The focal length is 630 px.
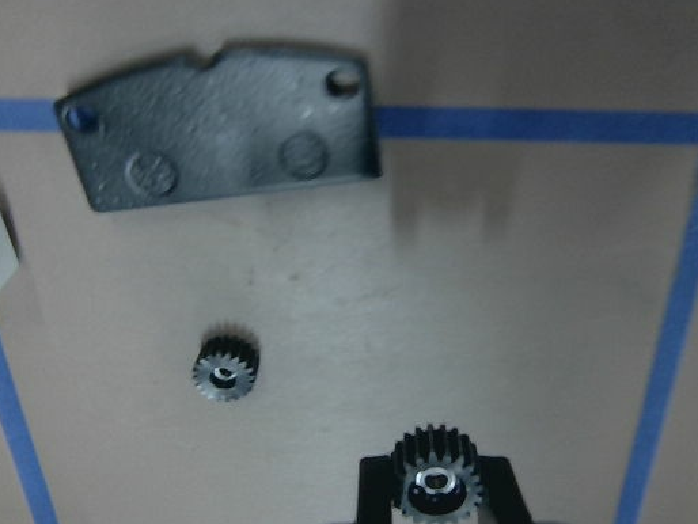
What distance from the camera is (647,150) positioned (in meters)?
0.190

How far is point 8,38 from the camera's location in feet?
0.606

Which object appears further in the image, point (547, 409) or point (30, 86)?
point (547, 409)

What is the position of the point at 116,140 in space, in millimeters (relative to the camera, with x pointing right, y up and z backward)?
(-67, 35, -186)

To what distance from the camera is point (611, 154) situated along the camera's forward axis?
19.1 centimetres

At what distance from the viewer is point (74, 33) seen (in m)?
0.183

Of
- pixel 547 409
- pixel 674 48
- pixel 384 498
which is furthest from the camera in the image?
pixel 547 409

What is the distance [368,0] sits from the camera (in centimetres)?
17.6

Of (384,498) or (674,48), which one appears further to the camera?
(674,48)

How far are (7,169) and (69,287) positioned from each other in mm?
43

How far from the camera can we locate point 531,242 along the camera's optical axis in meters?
0.205

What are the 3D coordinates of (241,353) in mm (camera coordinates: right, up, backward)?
(-37, -32, -219)

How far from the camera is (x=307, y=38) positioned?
0.181 metres

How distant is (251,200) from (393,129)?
1.98 inches

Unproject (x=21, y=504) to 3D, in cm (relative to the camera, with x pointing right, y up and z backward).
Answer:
(-13.6, -10.1, -26.7)

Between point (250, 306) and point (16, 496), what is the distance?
137mm

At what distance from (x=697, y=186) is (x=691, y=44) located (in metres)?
0.044

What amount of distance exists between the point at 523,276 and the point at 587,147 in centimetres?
4.7

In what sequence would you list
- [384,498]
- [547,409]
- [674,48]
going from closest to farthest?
[384,498]
[674,48]
[547,409]

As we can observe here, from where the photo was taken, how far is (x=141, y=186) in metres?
0.191

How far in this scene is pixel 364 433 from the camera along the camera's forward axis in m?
0.244

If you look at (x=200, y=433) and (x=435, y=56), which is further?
(x=200, y=433)

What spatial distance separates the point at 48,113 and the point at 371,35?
99 mm
